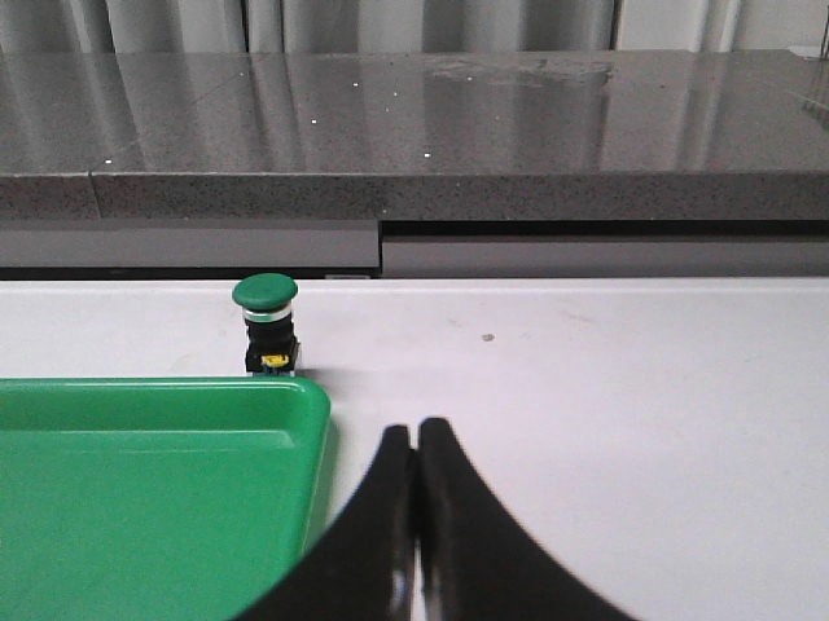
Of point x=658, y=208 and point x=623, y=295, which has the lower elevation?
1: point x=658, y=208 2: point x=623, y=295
2
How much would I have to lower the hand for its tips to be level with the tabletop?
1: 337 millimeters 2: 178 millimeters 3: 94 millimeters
2
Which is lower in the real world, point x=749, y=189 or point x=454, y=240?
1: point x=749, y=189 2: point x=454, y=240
2
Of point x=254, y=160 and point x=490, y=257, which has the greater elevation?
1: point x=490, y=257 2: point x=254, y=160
2
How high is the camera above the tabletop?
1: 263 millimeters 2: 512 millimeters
1
